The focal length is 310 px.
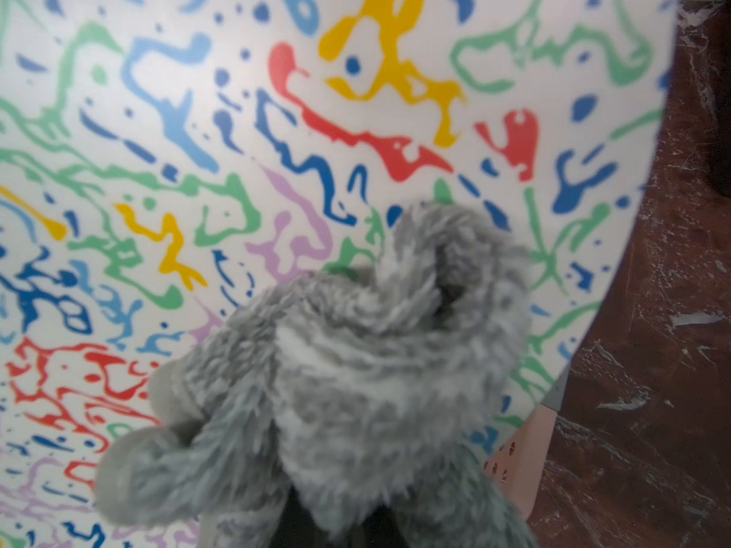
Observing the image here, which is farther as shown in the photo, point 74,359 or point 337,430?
point 74,359

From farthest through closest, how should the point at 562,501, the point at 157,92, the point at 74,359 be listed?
the point at 562,501 → the point at 74,359 → the point at 157,92

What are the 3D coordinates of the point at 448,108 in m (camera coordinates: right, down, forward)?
(0.016, -0.031, 0.063)

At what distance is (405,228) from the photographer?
0.223ft

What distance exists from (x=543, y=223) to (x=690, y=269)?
30.7 cm

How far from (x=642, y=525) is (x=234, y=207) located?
321 millimetres

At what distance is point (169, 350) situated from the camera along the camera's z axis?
83 mm

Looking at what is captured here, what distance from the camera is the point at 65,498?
0.103 metres

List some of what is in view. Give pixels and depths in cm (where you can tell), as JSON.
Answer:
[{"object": "pink perforated basket", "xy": [515, 455], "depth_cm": 18.4}, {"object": "grey fluffy cloth", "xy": [354, 380]}]

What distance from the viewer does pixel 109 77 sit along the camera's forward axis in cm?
5.5

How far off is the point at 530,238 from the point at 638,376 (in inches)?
10.41

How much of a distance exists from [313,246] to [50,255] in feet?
0.216

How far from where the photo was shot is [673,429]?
24.8 cm

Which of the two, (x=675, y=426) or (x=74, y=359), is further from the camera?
(x=675, y=426)

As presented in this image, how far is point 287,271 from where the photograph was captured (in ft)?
0.251

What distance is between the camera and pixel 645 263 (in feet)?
0.937

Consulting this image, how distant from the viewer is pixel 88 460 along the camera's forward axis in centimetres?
9.7

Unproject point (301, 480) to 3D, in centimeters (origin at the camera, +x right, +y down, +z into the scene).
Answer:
(-1.3, 3.8, 6.1)
